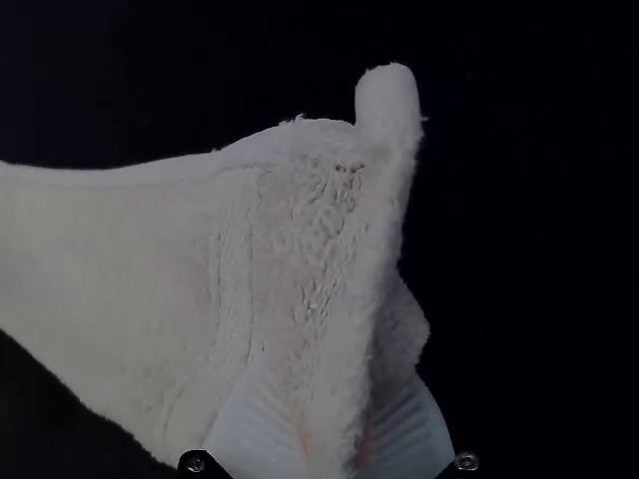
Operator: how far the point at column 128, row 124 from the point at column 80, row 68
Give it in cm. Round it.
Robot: approximately 9 cm
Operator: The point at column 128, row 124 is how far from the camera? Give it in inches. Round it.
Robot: approximately 11 in
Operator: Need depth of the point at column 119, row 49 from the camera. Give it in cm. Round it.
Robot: approximately 31 cm
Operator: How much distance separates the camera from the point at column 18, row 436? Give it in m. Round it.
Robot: approximately 0.25 m
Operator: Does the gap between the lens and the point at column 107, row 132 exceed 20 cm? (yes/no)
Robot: yes
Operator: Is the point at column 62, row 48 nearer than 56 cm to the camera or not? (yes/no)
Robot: yes
